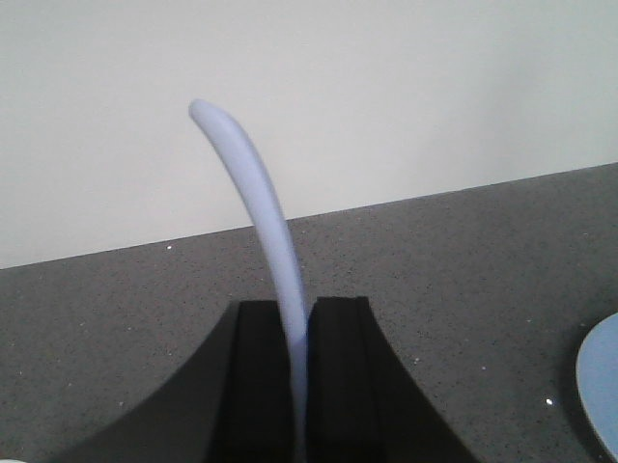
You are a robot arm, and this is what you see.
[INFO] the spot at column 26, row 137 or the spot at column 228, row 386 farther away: The spot at column 26, row 137.
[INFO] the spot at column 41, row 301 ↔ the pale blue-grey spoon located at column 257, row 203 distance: 58.8cm.
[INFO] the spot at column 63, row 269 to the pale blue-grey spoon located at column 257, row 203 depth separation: 54.3cm.
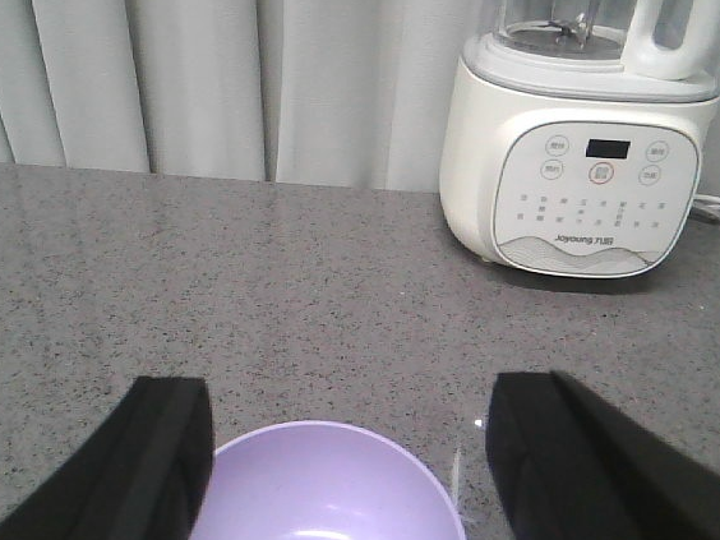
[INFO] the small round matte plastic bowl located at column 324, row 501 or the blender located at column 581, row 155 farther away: The blender.
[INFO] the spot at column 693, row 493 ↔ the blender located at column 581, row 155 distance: 43.6cm.
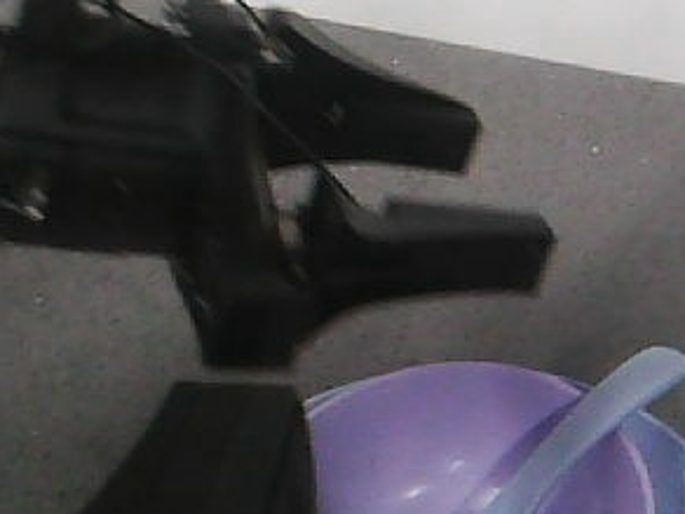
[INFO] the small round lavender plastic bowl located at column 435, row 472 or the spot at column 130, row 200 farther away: The small round lavender plastic bowl located at column 435, row 472.
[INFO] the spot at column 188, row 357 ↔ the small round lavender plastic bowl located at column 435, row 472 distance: 16.3cm.
